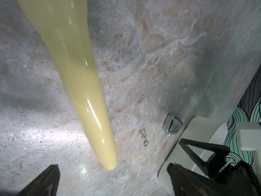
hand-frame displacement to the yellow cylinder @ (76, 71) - left: 3.2cm / up: 6.7cm / forward: 3.6cm
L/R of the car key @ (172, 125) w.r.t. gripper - right
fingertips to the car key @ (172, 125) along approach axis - 14.8cm
